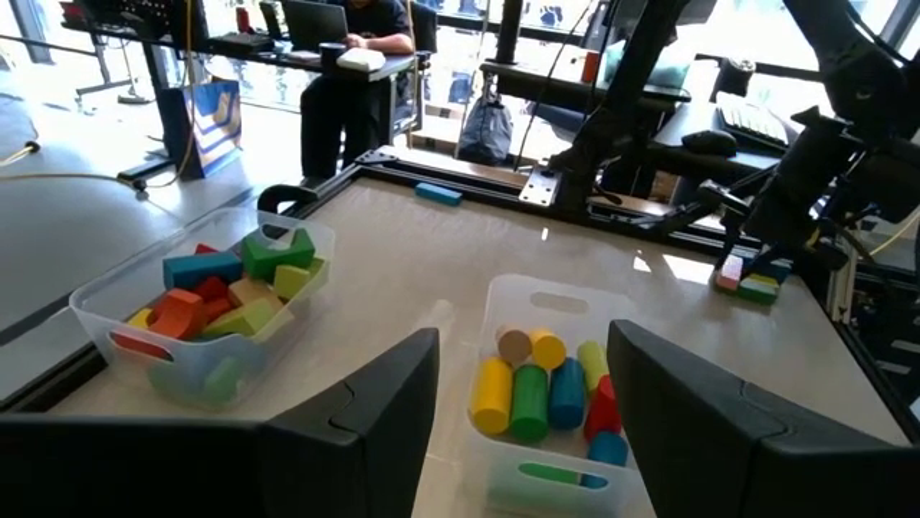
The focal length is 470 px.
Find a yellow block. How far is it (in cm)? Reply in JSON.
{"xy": [490, 405], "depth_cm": 37.1}
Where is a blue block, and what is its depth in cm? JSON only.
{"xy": [187, 271], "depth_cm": 41.1}
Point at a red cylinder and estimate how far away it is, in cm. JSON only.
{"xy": [601, 419], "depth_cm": 36.4}
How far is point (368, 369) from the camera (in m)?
0.079
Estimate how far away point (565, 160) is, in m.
0.714
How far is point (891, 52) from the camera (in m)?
0.460
